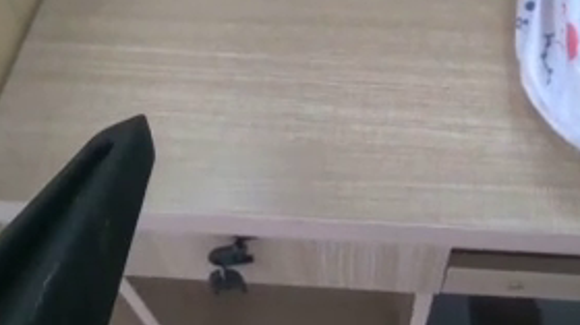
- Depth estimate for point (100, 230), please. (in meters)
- Around 0.110 meters.
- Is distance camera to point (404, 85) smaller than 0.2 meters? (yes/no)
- No.
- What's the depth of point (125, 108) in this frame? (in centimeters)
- Around 47.2 centimeters.
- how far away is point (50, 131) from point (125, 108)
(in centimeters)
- Around 5.0 centimeters.
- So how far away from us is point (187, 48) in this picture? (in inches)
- Around 19.6 inches.
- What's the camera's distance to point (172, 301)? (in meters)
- Around 0.764 meters.
